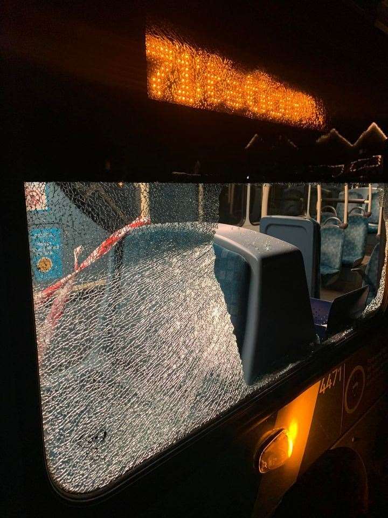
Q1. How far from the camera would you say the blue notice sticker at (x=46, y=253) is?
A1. 2.70 metres

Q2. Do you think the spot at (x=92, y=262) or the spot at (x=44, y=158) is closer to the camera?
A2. the spot at (x=44, y=158)

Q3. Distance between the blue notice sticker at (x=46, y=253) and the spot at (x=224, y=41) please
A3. 1.72 metres

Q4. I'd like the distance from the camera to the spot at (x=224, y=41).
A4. 3.21 metres

